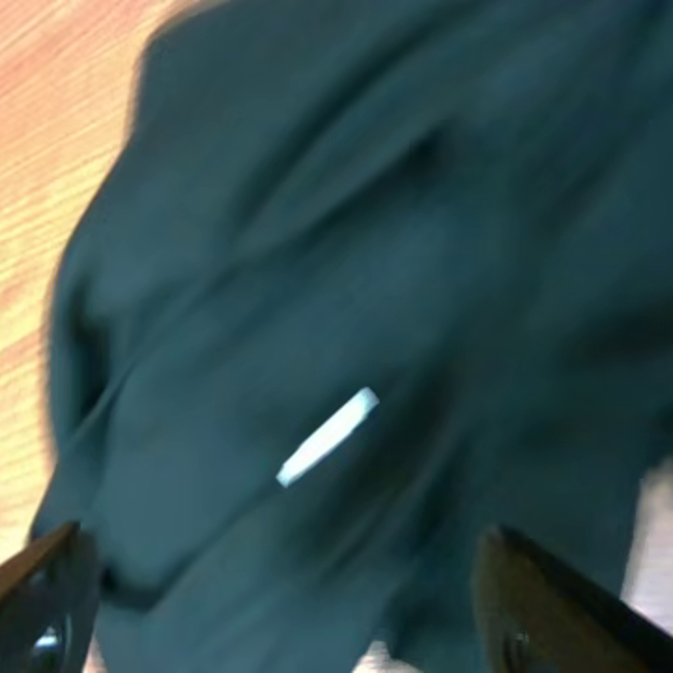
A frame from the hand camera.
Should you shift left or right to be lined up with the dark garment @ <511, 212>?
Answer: right
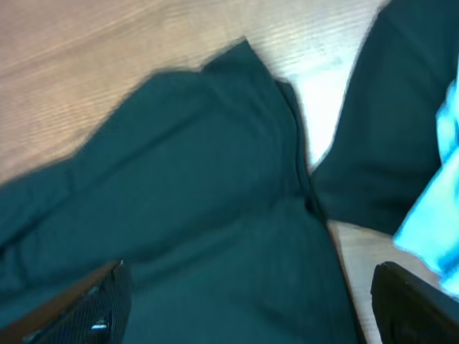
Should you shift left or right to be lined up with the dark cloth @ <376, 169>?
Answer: right
